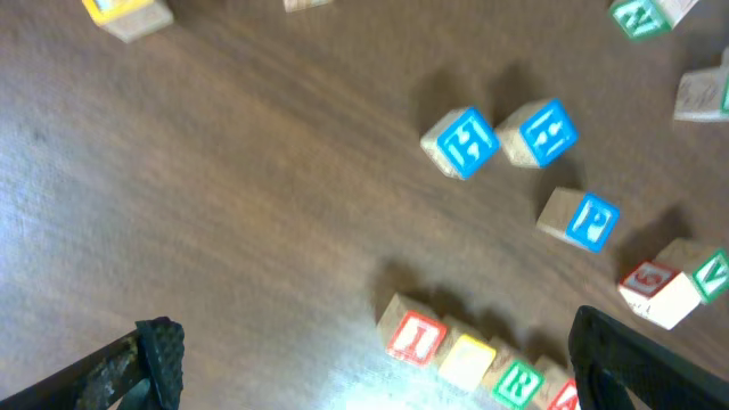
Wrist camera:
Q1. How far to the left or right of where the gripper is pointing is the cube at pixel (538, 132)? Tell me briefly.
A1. 10.5 cm right or so.

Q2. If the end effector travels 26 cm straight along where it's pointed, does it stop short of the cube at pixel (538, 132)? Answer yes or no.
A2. no

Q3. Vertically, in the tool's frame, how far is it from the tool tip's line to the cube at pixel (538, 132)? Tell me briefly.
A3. About 1.4 cm up.

